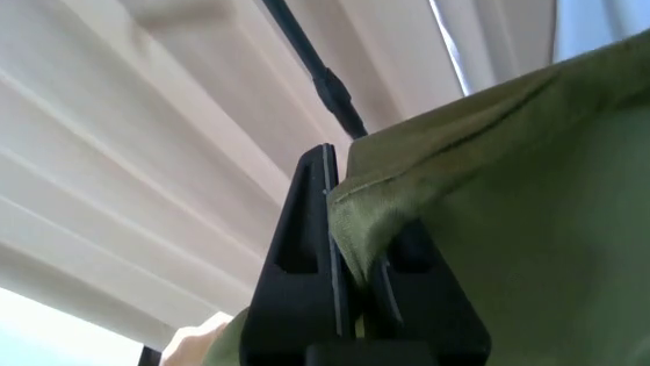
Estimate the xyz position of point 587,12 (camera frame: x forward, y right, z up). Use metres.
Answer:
(0.564, 0.384, 0.250)

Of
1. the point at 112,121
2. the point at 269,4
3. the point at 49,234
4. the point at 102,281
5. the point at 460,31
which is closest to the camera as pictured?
the point at 269,4

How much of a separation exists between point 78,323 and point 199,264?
0.56 m

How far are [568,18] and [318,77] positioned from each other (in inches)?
16.08

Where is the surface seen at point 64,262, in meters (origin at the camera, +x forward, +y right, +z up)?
(1.139, -0.793, -0.240)

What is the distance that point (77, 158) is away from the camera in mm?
824

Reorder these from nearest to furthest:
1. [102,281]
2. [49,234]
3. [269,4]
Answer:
[269,4]
[49,234]
[102,281]

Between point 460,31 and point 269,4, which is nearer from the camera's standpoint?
point 269,4

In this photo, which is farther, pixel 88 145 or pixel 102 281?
pixel 102 281

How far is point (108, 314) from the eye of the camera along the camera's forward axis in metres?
1.37

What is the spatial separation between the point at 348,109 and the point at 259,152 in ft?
1.10

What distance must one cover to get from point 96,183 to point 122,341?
0.89m

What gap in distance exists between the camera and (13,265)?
3.611 ft

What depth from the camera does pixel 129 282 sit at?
4.115 feet

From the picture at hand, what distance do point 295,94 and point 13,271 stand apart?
1.03 m

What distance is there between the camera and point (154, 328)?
153.6cm

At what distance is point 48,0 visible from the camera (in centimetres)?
58.7

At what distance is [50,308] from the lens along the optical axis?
4.047 ft

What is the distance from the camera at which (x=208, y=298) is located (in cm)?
136.4

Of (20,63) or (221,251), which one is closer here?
(20,63)

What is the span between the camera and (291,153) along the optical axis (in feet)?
2.74

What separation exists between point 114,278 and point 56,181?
0.47m

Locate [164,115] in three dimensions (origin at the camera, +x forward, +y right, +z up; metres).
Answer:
(0.781, -0.333, 0.140)
